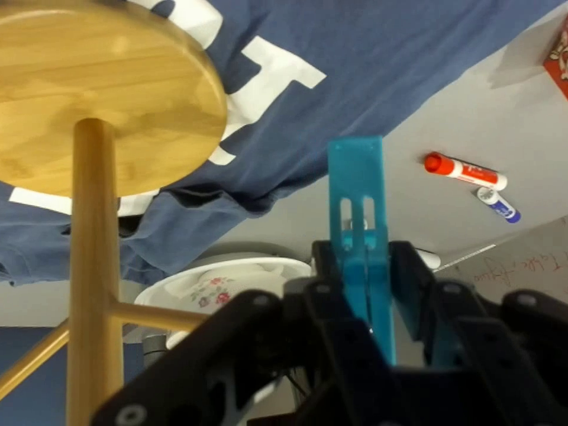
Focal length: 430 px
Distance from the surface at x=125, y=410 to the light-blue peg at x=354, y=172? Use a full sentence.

Measured in 3D, the distance from the light-blue peg at x=354, y=172 to the surface at x=125, y=410 is 12 cm.

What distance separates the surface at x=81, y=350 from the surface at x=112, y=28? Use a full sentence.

The surface at x=81, y=350 and the surface at x=112, y=28 sit about 15 cm from each other.

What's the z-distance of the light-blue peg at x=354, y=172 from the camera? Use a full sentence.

The z-distance from the camera to the light-blue peg at x=354, y=172 is 17 cm.

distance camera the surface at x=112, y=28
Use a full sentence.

The distance from the camera to the surface at x=112, y=28 is 20 cm.

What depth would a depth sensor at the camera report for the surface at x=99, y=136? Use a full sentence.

From where the picture was taken, the surface at x=99, y=136 is about 24 cm away.

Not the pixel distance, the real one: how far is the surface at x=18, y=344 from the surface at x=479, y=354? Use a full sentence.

Between the surface at x=18, y=344 and the surface at x=479, y=354, the distance is 94 cm.

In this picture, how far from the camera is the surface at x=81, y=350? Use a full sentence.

As far as I can tell, the surface at x=81, y=350 is 19 cm from the camera.

